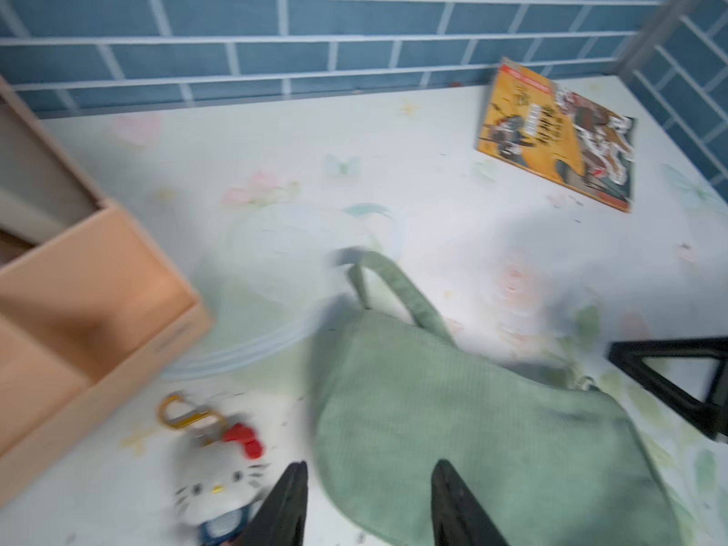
to line up with the gripper, the strap at (419,305) should go in the frame to the left.
In the image, the sideways direction away from the bag at (543,450) for the gripper is left.
